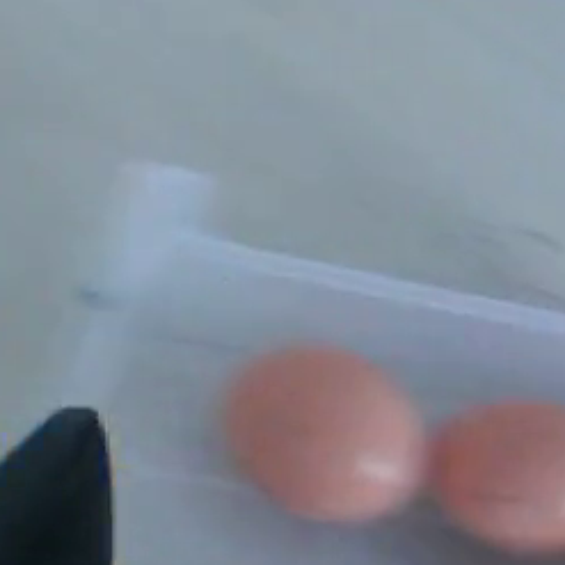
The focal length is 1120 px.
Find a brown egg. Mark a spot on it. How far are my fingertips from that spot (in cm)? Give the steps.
Where the fingertips would meet: pixel (383, 484), depth ≈ 12.0 cm
Brown egg: pixel (328, 435), depth ≈ 30.9 cm
Forward = object depth − fingertip depth = 30.9 − 12.0 = 18.9 cm
Right of the fingertips ≈ -1.6 cm
Down from the fingertips ≈ 3.7 cm
Total distance = √(forward² + right² + down²) = √(18.9² + (-1.6)² + 3.7²) = 19.3 cm
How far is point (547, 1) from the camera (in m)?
0.473
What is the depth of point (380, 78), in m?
0.423
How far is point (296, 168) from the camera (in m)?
0.391
